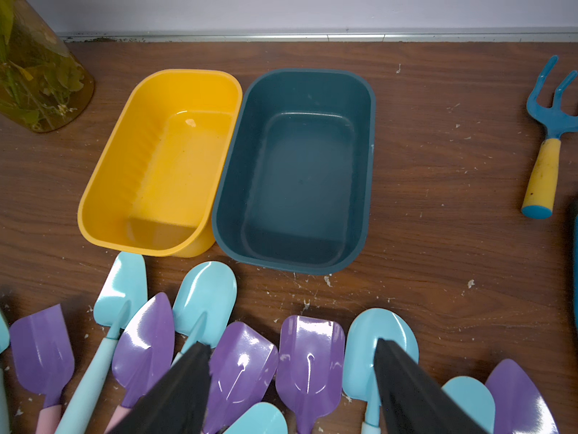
(1) How far off are the gripper fingertips from the yellow box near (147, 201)? Roughly is fine. Answer in a sentence.
Solution: That's about 347 mm.
(2) So is the yellow handle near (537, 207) left of the fingers, or right of them? Tell me briefly.
Solution: My answer: right.
(3) Determine the axial distance between the fingertips and the yellow handle. Roughly is fine. Tell me briefly.
Solution: Looks like 197 mm.
